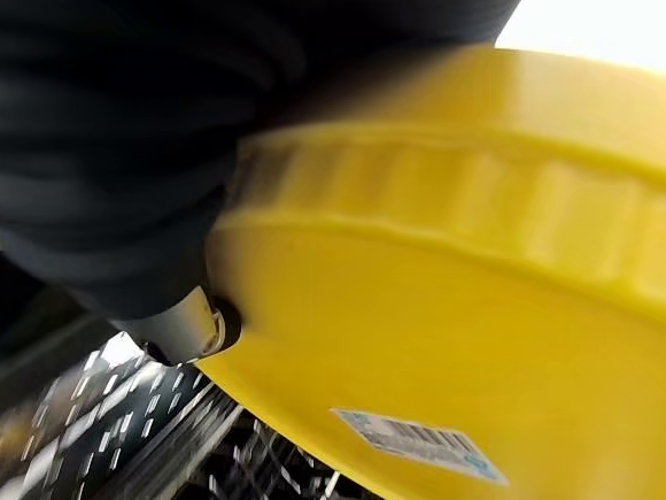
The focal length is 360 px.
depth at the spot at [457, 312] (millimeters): 79
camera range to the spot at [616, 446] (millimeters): 95
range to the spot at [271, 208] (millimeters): 74
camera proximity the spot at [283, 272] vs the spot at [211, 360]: spot at [283, 272]
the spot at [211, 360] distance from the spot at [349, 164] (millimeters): 108
